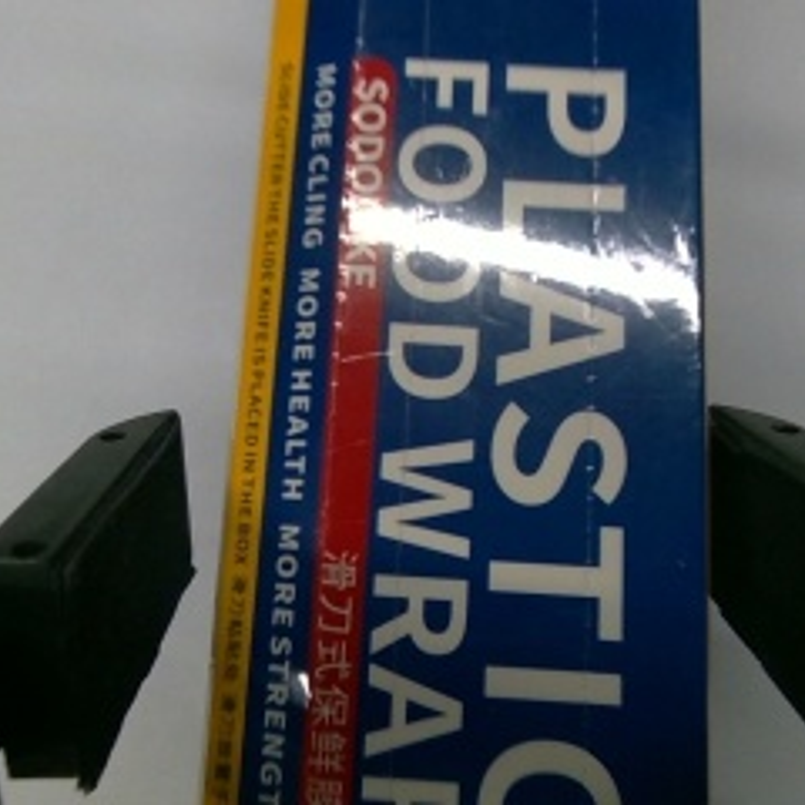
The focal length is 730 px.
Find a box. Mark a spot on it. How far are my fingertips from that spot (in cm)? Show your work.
Where the fingertips would meet: at (435, 444), depth ~ 11.2 cm
Box: at (491, 417), depth ~ 8.0 cm
Forward = object depth - fingertip depth = 8.0 - 11.2 = -3.2 cm
Right of the fingertips ~ 0.4 cm
Down from the fingertips ~ -0.5 cm
Straight-line distance = sqrt(forward**2 + right**2 + down**2) = sqrt((-3.2)**2 + 0.4**2 + (-0.5)**2) = 3.3 cm
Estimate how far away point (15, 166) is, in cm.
15.7
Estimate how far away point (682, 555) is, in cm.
7.6
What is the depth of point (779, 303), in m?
0.141
